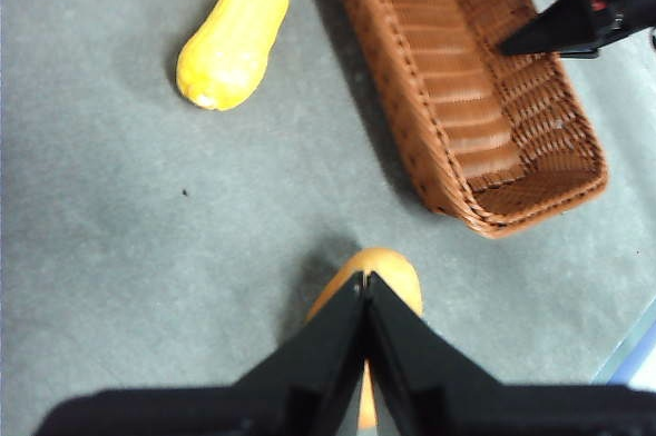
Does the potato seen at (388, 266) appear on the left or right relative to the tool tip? Right for the potato seen at (388, 266).
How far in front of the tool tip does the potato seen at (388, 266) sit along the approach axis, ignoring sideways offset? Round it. Still 13 cm.
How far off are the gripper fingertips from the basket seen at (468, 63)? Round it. Around 36 cm to the basket seen at (468, 63).
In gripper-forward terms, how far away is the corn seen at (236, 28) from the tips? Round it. 19 cm more.
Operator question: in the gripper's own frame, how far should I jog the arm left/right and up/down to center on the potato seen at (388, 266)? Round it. Go 1 cm right and 7 cm down.
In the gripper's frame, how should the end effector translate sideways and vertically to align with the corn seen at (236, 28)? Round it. Move the gripper 7 cm left and 5 cm up.
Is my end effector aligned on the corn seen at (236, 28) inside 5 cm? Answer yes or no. No
